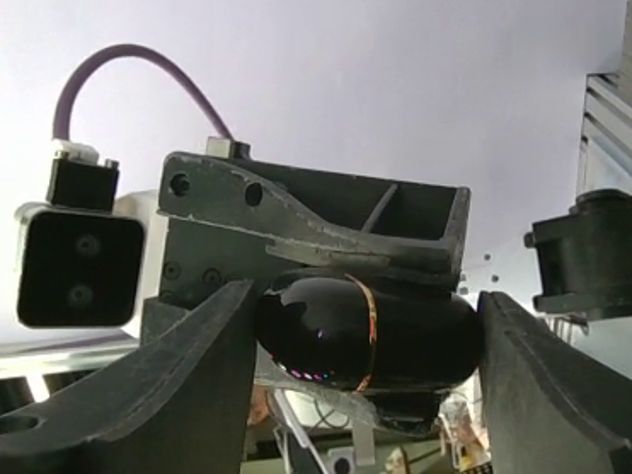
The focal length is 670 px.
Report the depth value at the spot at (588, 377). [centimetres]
8.7 cm
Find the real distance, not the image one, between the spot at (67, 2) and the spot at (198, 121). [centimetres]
16.9 cm
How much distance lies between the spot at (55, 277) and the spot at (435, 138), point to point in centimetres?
56.9 cm
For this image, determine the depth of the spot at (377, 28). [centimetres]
68.5 cm
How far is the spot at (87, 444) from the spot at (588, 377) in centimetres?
6.3 cm
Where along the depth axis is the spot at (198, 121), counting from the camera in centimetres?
73.0 cm
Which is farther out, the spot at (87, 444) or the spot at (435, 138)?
the spot at (435, 138)
